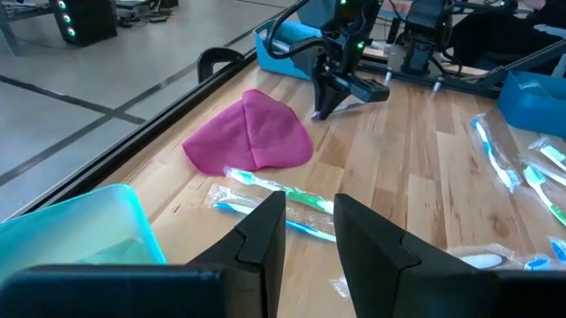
**What's the distance from my viewpoint to the spot at pixel (416,84)?
Options: 359 mm | 1250 mm | 670 mm | 2333 mm**
670 mm

**What's the distance from my viewpoint to the spot at pixel (327,165)?
Options: 419 mm | 271 mm**
419 mm

**What's the distance from my viewpoint to the spot at pixel (133,83)?
Options: 2563 mm | 846 mm | 1472 mm**
2563 mm

**What's the distance from my viewpoint to the spot at pixel (435,217)?
Options: 612 mm | 207 mm | 1053 mm | 356 mm**
356 mm

**What's the distance from my viewpoint to the spot at pixel (42,114)?
Options: 2093 mm | 1194 mm | 681 mm**
2093 mm

**What's the distance from my viewpoint to the spot at pixel (332,64)?
Options: 191 mm | 289 mm | 440 mm**
440 mm

**the depth at the spot at pixel (541,108)?
Options: 1061 mm | 510 mm**
510 mm

